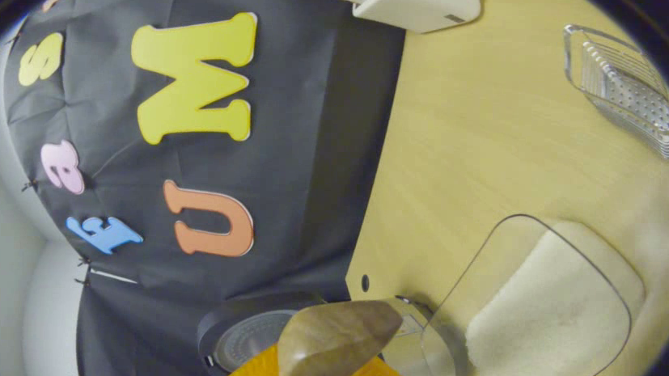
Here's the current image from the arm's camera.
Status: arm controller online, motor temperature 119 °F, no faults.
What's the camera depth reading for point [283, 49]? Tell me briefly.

Around 51.3 cm.

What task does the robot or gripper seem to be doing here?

It seems to be working with kitchen items on a tabletop, though the exact step isn't clear.

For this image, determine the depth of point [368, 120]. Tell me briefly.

It's 67.2 cm away.

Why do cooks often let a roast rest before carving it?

Resting lets the juices settle back through the meat, so less runs out when it is cut.

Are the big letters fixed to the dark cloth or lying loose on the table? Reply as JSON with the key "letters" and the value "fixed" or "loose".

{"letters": "fixed"}

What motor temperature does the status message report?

The status message reports a motor temperature of 119 °F.

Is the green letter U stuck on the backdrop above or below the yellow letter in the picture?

Below it, but the U is orange, not green.

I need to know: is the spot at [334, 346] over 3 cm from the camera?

yes

